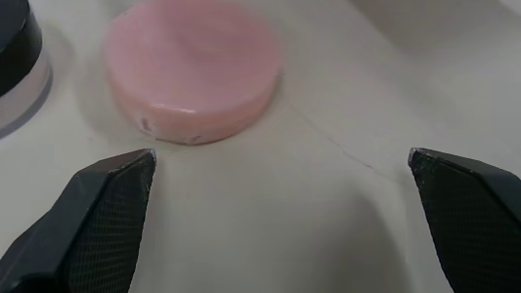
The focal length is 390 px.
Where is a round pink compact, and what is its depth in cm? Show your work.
Position in the image: (194, 62)
Endpoints: (107, 63), (277, 77)
Size in pixels = sqrt((277 - 107)^2 + (77 - 63)^2) = 171 px
Real size: about 5.3 cm
Distance = focal length * real size / size in pixels = 390 * 5.3 / 171 = 12.1 cm
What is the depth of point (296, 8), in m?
0.162
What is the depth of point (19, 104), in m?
0.108
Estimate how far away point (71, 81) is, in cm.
12.4
